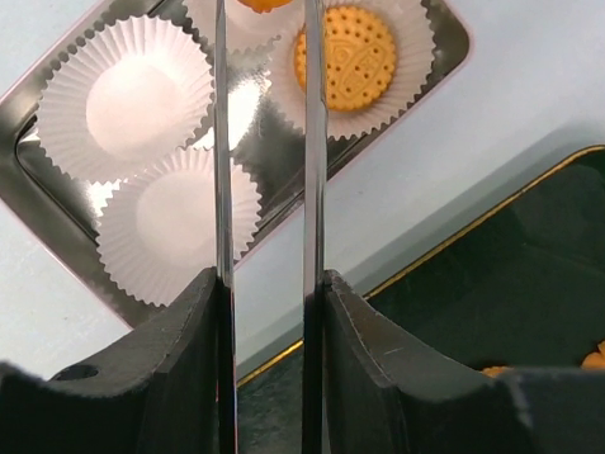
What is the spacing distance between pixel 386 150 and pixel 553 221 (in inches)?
3.85

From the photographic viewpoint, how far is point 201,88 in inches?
8.88

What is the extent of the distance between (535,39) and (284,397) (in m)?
0.227

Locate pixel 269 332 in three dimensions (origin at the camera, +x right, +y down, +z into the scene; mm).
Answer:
(-18, 56, 265)

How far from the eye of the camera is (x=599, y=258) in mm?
274

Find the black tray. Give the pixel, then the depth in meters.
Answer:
(496, 284), 0.271 meters

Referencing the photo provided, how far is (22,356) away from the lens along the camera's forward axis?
0.253 metres

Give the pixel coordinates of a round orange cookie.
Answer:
(346, 56)

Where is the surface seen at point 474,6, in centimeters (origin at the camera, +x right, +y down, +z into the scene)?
(8.6, -11.0, 25.0)

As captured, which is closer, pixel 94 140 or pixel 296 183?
pixel 94 140

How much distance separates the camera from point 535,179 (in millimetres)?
243

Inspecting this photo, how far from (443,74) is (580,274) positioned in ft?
0.462

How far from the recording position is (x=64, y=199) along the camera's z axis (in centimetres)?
23.8

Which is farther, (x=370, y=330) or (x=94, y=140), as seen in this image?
(x=94, y=140)

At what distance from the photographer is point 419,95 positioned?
0.221m

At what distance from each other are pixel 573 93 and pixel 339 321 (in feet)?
0.728

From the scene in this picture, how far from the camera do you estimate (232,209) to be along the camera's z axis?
0.754 ft

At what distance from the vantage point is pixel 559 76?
0.851 feet

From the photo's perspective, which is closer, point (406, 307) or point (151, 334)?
point (151, 334)

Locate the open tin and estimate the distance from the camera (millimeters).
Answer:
[3, 151], 218 millimeters
